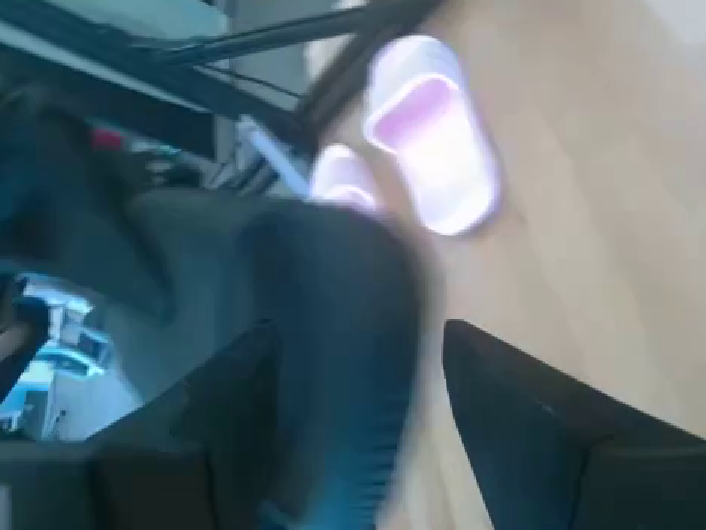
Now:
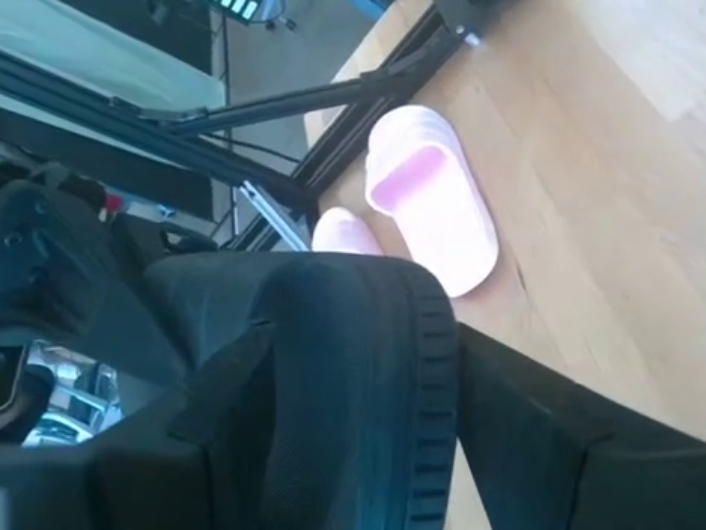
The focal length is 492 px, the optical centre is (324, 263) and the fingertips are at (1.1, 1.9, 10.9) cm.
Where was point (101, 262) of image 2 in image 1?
[83, 195]
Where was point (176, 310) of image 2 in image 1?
[158, 244]
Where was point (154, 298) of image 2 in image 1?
[136, 232]
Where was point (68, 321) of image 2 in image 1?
[52, 252]
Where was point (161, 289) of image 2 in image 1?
[143, 223]
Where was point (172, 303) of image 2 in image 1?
[153, 236]
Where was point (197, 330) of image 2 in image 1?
[177, 263]
